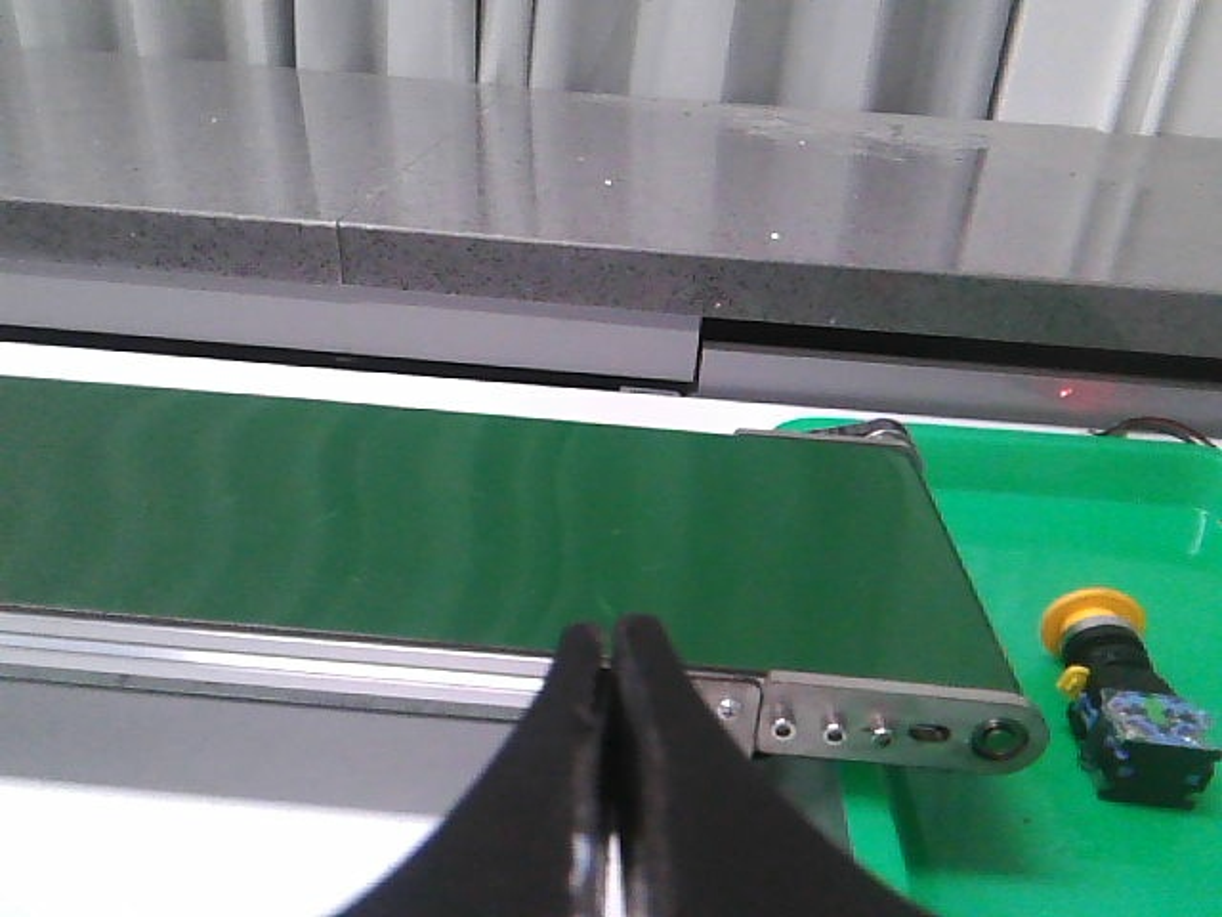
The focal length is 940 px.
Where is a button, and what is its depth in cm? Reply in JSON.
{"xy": [1129, 694], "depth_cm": 32.8}
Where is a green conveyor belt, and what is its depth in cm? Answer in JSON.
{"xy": [476, 516], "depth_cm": 33.5}
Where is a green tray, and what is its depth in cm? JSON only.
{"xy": [1070, 495], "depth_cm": 49.6}
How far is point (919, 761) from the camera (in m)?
0.273
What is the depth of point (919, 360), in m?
0.576
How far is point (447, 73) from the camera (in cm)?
107.4
